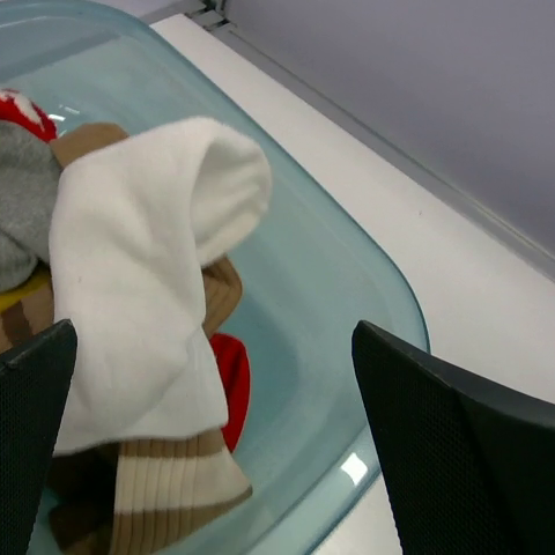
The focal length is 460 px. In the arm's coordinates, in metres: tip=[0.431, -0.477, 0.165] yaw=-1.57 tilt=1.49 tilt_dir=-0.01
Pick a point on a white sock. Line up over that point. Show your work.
White sock: at (155, 205)
Going straight down, the gripper lands at: (192, 393)
Gap right in the picture ≈ -0.024 m
Gap up in the picture ≈ 0.050 m
Picture right, in the arm's axes = (cos(yaw), sin(yaw)) = (cos(-1.57), sin(-1.57)) = (0.001, -1.000)
Picture up, in the arm's axes = (-sin(yaw), cos(yaw)) = (1.000, 0.001)
Move = gap right · picture right + gap up · picture up = -0.024 · (0.001, -1.000) + 0.050 · (1.000, 0.001) = (0.050, 0.024) m
New position = tip + move = (0.431, -0.477) + (0.050, 0.024) = (0.481, -0.453) m
Length of the move = √(0.050² + 0.024²) = 0.055 m
Lined up already (within 0.02 m)? 0.055 ≥ 0.02, so no
